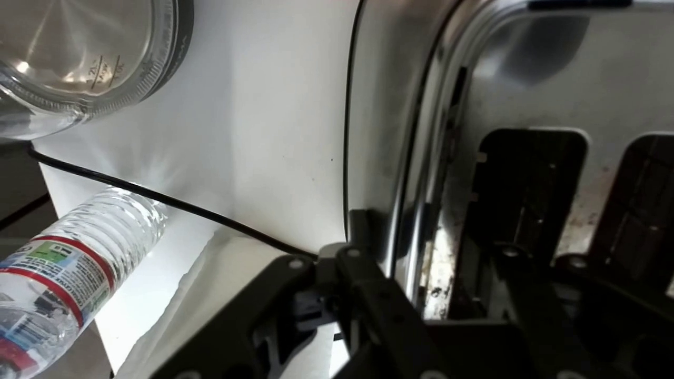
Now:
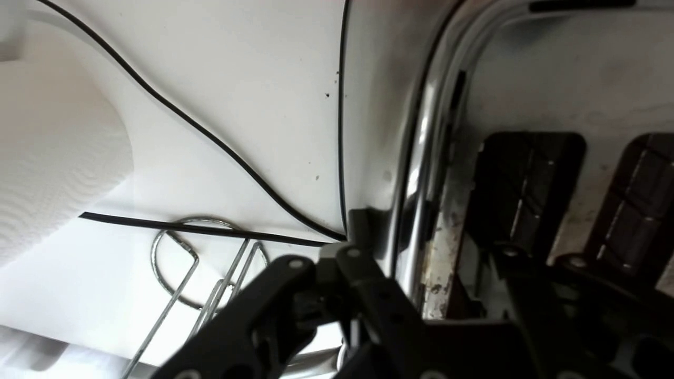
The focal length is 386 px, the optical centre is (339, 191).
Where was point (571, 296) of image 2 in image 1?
on the gripper
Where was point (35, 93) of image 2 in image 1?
hidden
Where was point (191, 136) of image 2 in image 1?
hidden
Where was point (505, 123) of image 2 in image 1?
moved
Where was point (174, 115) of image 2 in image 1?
hidden
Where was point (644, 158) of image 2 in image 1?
moved
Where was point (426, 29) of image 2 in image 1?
moved
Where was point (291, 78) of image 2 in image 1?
hidden
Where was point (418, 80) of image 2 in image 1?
moved
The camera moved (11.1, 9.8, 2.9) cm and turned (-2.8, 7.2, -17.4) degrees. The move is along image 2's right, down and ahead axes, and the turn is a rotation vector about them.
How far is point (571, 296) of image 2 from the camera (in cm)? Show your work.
In image 1: it moves with the camera, so can't triangulate
Depth ~ 11.5 cm
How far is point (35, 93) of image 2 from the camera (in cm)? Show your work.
In image 1: hidden, so can't triangulate
Depth ~ 29.0 cm
